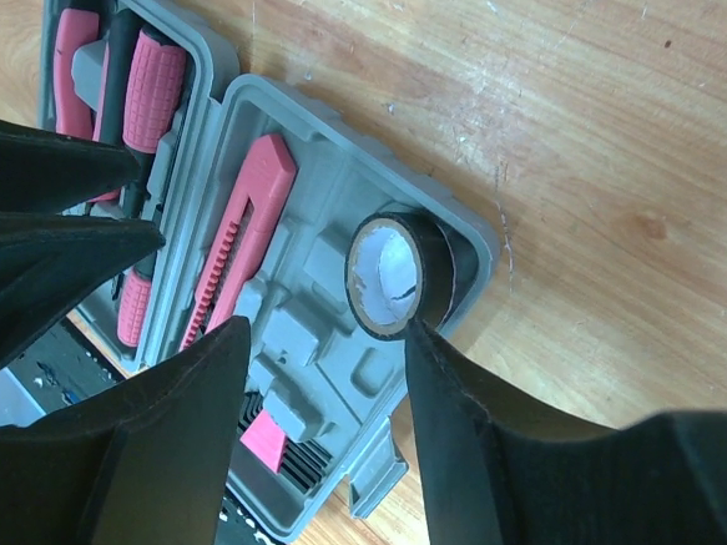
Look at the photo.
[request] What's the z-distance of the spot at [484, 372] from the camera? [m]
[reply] roughly 0.102 m
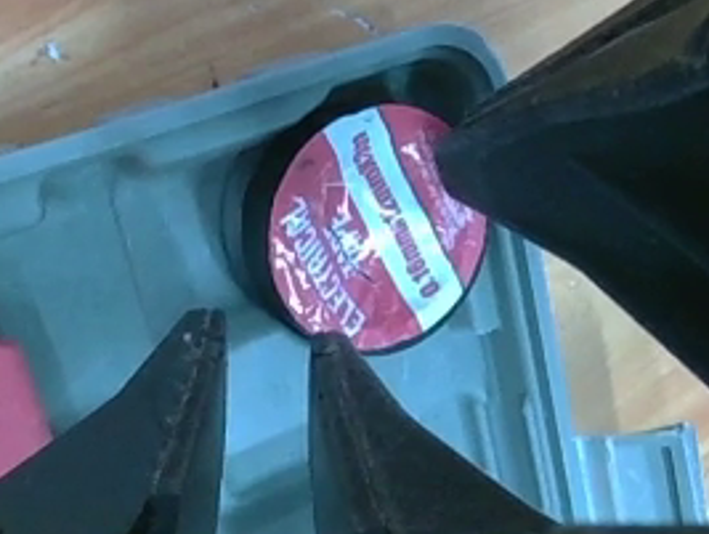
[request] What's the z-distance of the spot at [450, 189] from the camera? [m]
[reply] roughly 0.171 m
